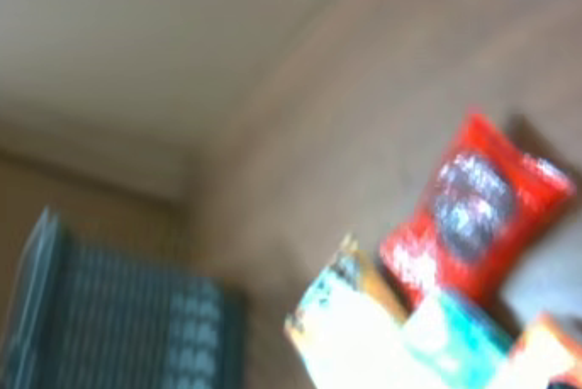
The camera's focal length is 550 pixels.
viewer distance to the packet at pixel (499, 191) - 388 mm.
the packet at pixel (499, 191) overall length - 150 mm.
